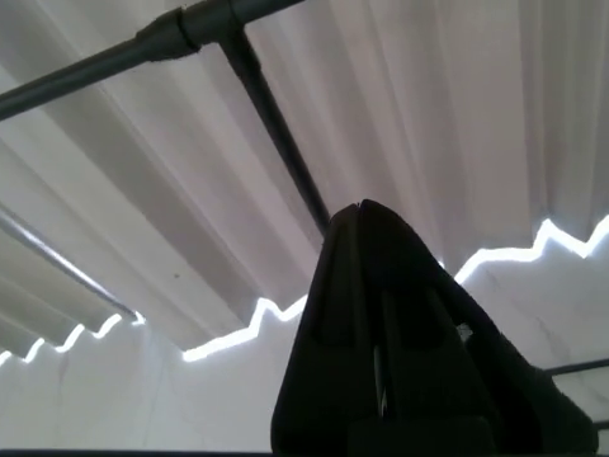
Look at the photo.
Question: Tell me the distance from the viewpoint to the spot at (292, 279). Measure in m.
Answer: 1.455

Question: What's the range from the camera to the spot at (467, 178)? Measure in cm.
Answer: 113.3

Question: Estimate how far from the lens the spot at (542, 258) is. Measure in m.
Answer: 1.242

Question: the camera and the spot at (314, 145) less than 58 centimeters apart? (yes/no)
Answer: No

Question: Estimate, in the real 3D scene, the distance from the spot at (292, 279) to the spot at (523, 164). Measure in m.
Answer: 0.813

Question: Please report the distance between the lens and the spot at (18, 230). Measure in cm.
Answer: 135.2

